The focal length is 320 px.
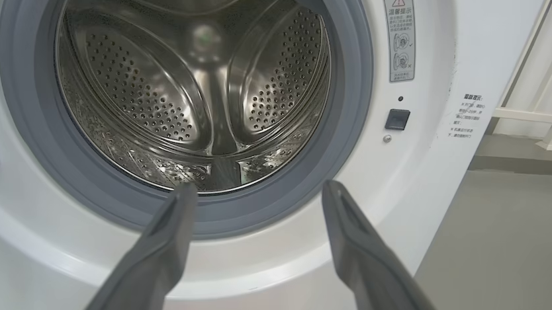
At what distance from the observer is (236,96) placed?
2.261 feet

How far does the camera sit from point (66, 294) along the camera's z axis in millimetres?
370

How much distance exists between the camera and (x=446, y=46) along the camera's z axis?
0.316 m

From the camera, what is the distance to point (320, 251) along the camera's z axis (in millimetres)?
422

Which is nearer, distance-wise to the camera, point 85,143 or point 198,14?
point 85,143

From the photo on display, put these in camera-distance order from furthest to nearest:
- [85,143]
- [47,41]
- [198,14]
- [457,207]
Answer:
[457,207], [198,14], [85,143], [47,41]

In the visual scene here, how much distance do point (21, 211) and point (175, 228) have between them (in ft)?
1.165

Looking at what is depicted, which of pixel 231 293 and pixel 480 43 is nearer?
pixel 480 43

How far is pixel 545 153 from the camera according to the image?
1.555 m

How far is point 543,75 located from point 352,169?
164.9cm

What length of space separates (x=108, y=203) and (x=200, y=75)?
39.1cm

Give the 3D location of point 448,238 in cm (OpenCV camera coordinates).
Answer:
(53.4, 26.0, 100.5)

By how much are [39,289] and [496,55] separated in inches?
22.14

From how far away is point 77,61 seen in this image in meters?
0.597

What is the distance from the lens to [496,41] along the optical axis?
0.314 meters

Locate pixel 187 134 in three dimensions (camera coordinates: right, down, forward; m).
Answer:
(-0.196, -0.045, 0.717)

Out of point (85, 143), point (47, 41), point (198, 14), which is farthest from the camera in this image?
point (198, 14)

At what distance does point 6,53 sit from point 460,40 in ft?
1.334

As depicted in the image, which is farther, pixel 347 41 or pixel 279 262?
pixel 279 262

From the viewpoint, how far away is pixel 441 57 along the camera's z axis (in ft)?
1.062

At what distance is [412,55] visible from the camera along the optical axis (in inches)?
12.87

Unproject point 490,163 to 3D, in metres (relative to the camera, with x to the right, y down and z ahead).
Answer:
(0.965, 0.041, 1.472)

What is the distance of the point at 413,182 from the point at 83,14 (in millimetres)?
633
